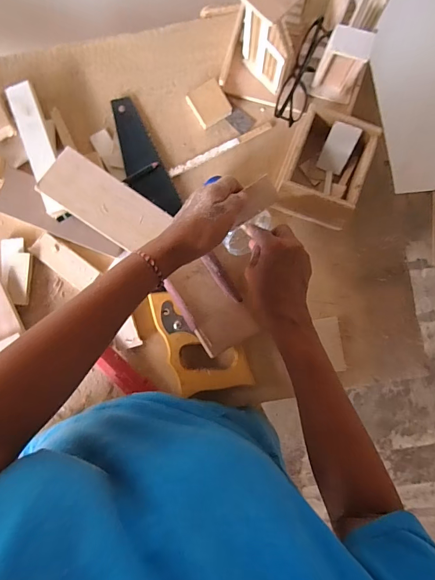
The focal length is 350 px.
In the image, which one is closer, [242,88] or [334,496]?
[334,496]

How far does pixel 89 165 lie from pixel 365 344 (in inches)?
16.47

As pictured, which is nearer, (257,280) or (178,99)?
(257,280)

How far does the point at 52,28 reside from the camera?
0.77 m

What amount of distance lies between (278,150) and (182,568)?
450mm

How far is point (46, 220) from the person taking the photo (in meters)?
0.46

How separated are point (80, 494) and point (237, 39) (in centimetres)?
53.1

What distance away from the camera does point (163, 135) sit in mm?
478

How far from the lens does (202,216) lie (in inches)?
12.69

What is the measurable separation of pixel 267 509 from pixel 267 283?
0.20 m

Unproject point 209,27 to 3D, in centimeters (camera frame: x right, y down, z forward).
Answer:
(-1.2, -36.0, 48.5)

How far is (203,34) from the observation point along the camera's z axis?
0.48 m

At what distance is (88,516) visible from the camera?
0.642 feet

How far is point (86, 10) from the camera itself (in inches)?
30.19

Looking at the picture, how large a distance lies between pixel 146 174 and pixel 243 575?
0.43 metres

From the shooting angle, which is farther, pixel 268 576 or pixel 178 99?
pixel 178 99

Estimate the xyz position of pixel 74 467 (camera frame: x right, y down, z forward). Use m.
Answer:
(-0.094, 0.116, 0.227)

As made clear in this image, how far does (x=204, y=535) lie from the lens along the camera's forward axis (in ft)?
0.64

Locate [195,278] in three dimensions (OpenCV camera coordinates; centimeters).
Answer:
(-2.8, -1.4, 43.1)

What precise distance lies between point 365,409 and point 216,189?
108.4cm

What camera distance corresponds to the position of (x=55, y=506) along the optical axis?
0.646 feet

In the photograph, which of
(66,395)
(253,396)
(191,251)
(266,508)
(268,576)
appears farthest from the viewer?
(253,396)

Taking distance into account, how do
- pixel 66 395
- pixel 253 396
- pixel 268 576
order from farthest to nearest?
pixel 253 396 → pixel 66 395 → pixel 268 576
